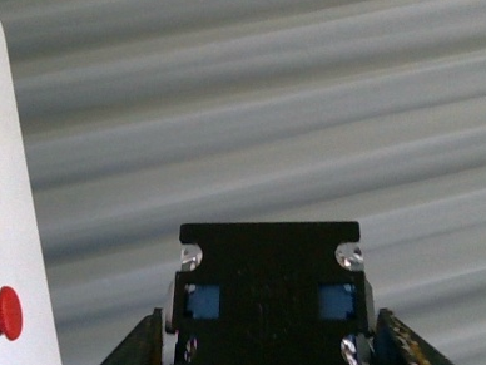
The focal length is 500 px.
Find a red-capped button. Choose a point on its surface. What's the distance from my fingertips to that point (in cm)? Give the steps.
Where the fingertips would meet: at (262, 336), depth: about 10.2 cm
Red-capped button: at (6, 307), depth: about 34.1 cm
Forward = object depth - fingertip depth = 34.1 - 10.2 = 23.9 cm
Right of the fingertips: about -15.4 cm
Down from the fingertips: about 3.2 cm
Distance = sqrt(forward^2 + right^2 + down^2) = sqrt(23.9^2 + (-15.4)^2 + 3.2^2) = 28.6 cm
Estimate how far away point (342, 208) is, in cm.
95.5
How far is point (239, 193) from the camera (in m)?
0.933
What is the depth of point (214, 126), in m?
0.931
